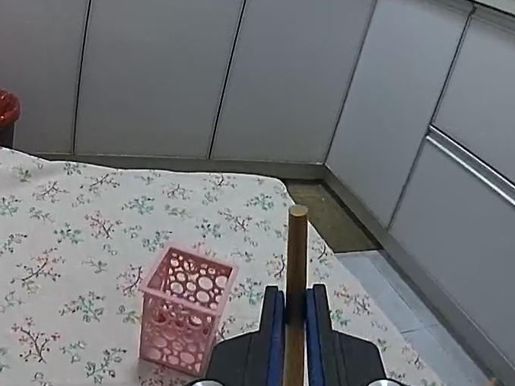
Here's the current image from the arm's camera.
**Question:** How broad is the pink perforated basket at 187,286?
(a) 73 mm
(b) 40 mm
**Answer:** (a) 73 mm

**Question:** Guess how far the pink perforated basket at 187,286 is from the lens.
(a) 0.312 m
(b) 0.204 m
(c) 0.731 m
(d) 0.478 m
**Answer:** (d) 0.478 m

